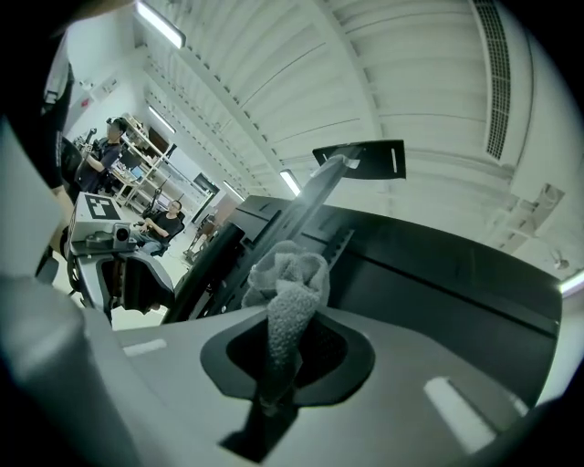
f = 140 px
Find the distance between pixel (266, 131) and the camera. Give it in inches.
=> 72
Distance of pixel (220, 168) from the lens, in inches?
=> 162
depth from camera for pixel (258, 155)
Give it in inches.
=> 99
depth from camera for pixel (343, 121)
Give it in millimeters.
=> 1122
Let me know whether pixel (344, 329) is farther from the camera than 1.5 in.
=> Yes
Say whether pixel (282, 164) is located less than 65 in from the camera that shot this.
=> No
